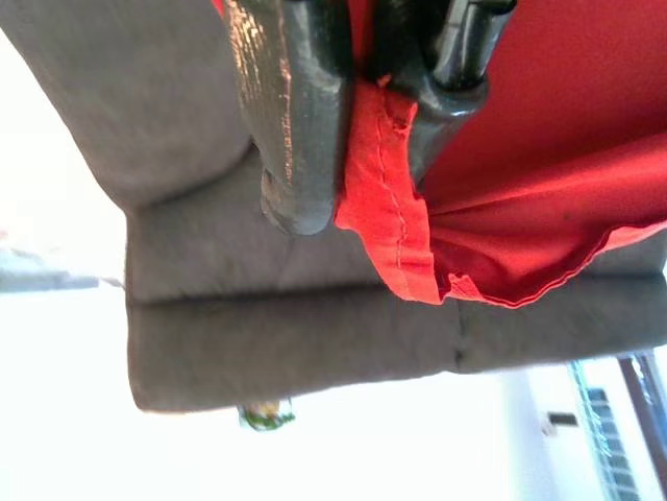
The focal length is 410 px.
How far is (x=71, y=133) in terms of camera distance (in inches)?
23.07

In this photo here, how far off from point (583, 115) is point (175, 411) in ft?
2.863

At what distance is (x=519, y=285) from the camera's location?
99mm

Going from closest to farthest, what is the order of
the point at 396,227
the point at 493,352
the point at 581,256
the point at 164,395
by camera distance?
the point at 396,227 < the point at 581,256 < the point at 164,395 < the point at 493,352

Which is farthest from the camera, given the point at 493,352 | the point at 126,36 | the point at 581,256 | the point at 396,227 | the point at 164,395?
the point at 493,352

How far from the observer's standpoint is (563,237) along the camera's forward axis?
0.100 meters

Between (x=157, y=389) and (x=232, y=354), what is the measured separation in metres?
0.158

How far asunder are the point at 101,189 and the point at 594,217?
83.3 centimetres

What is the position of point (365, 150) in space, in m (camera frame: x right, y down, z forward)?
(0.004, -0.014, 0.061)

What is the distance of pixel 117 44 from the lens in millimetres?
431

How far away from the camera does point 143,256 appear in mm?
802

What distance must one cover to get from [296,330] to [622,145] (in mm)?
760

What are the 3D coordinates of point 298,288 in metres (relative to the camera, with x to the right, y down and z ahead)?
(-0.079, 0.082, 0.853)

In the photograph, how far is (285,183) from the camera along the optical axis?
2.73 inches

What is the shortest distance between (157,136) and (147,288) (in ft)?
1.134

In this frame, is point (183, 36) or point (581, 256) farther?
point (183, 36)

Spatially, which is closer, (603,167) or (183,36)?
(603,167)

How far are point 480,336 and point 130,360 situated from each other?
750 millimetres

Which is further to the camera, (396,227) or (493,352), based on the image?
(493,352)

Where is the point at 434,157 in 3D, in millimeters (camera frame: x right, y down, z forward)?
(14, -14, 62)

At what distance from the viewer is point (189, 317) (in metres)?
0.800

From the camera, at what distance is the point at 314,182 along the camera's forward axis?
0.066m

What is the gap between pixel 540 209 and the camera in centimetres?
10.2
